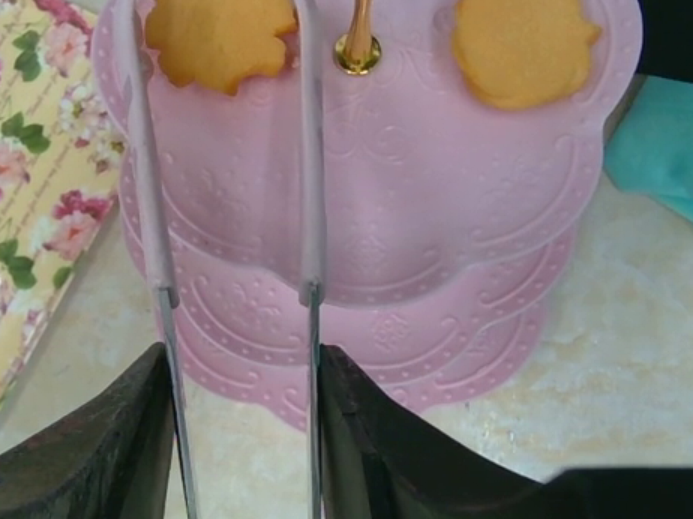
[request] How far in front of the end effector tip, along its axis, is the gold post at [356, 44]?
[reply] ~8.8 cm
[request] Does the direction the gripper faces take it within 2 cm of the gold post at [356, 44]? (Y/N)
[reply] N
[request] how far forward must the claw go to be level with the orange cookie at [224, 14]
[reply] ~9.9 cm
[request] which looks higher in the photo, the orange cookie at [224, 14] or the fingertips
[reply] the orange cookie at [224, 14]
